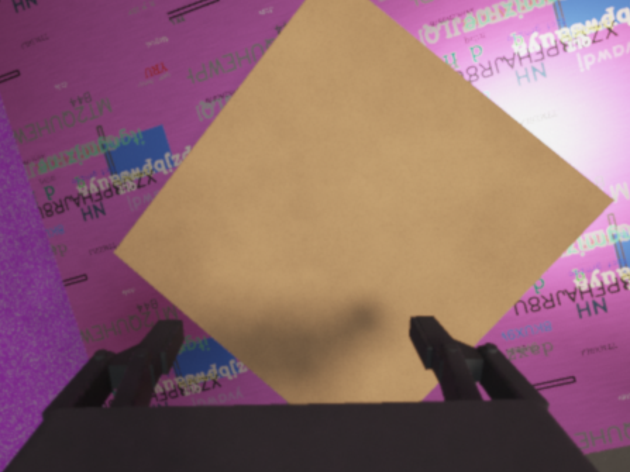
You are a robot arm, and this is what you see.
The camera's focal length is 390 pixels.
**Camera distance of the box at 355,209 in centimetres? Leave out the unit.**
22.2

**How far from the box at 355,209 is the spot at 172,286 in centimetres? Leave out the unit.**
11.9

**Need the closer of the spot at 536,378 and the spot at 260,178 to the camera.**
spot at 260,178

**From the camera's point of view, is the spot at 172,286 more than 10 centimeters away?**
Yes.

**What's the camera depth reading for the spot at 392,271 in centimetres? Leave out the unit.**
22.6

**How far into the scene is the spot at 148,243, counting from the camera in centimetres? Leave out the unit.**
23.4

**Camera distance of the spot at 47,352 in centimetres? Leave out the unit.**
61.2

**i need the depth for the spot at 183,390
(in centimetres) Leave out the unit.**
31.1

